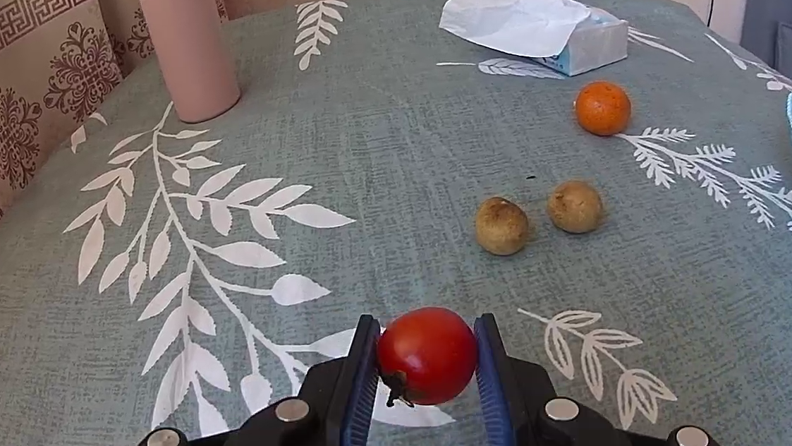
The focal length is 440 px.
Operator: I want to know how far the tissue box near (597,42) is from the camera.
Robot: about 34.3 centimetres
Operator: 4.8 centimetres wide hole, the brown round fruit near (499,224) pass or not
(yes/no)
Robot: yes
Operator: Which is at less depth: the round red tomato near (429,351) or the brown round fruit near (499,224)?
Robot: the round red tomato
